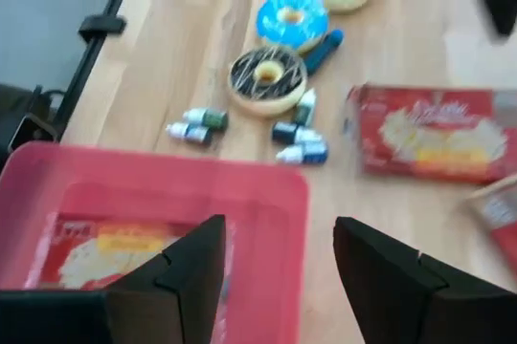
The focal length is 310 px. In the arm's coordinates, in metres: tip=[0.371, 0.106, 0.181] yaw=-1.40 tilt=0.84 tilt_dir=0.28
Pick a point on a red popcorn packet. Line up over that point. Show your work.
Red popcorn packet: pixel (445, 134)
Where the gripper would land: (284, 287)
Error right in the picture ≈ 0.158 m
Error up in the picture ≈ 0.133 m
Picture right, in the arm's axes = (cos(yaw), sin(yaw)) = (cos(-1.40), sin(-1.40)) = (0.170, -0.985)
Picture up, in the arm's axes = (-sin(yaw), cos(yaw)) = (0.985, 0.170)
Move = error right × picture right + error up × picture up = 0.158 × (0.170, -0.985) + 0.133 × (0.985, 0.170) = (0.158, -0.133) m
New position = tip + move = (0.371, 0.106) + (0.158, -0.133) = (0.529, -0.027) m
Length of the move = √(0.158² + (-0.133)²) = 0.207 m
Lined up already (within 0.02 m)? 0.207 ≥ 0.02, so no
